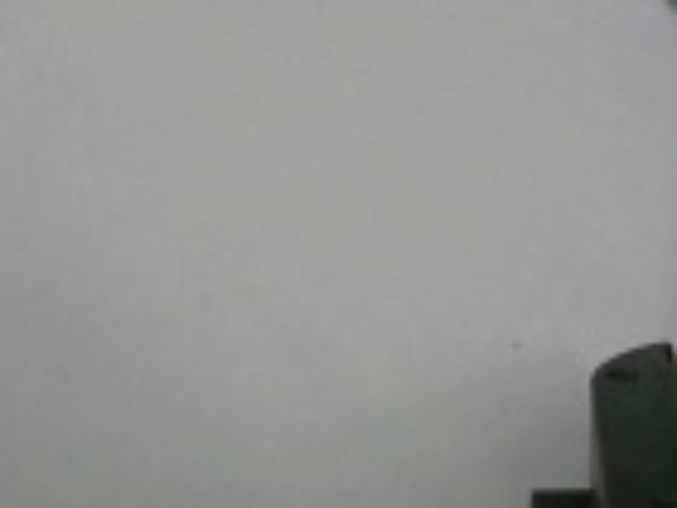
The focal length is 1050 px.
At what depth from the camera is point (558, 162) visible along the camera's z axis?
0.13 metres

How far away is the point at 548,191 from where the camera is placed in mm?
132

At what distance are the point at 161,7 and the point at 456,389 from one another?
0.205 feet

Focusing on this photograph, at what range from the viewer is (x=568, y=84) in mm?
137

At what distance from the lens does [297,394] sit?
0.13 m

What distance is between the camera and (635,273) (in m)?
0.13

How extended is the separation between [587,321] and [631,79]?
1.33 inches

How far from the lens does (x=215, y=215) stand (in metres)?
0.14

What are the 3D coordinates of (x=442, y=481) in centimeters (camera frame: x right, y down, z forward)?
(1.2, 2.6, 12.1)

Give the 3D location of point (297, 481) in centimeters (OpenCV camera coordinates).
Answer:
(-0.4, 2.6, 12.3)

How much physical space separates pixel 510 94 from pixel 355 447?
0.05 m

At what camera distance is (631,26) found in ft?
0.46

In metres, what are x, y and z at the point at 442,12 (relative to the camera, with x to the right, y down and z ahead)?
(0.014, -0.032, 0.142)

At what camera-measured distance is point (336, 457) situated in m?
0.12

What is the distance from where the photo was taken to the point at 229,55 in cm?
14.3

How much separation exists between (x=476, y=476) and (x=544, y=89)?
5.1 centimetres
